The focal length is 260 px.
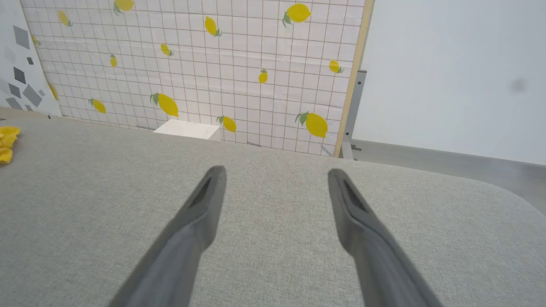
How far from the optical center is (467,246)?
11.68 inches

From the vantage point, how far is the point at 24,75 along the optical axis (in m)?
1.071

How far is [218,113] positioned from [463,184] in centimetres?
79.5

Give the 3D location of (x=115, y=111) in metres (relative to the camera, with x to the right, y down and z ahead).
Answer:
(-0.666, -0.178, 1.079)

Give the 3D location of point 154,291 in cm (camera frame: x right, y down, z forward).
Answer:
(-2.8, 3.3, 6.0)

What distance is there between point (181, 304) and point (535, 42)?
1202 millimetres

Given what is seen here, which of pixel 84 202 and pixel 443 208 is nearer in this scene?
pixel 84 202

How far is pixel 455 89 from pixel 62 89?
5.156 feet

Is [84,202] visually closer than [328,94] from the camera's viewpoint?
Yes

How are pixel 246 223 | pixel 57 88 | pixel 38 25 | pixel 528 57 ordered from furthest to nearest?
1. pixel 57 88
2. pixel 38 25
3. pixel 528 57
4. pixel 246 223

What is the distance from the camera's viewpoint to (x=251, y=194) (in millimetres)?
347

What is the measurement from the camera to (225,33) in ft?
2.732

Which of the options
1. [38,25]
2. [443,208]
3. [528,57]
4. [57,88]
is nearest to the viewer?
[443,208]

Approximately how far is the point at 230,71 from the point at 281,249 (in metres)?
0.748

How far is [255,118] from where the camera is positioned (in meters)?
0.966

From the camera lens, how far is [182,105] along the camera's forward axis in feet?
3.281

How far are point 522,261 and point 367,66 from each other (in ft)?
2.614

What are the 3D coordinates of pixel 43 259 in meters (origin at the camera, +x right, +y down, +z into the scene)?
(-0.229, 0.106, 0.247)

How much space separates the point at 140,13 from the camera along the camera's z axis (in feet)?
2.792

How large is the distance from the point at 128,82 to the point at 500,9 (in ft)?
4.269

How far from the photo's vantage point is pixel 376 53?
3.008 ft

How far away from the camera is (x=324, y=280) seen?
24.7 cm

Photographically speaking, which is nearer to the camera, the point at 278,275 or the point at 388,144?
the point at 278,275
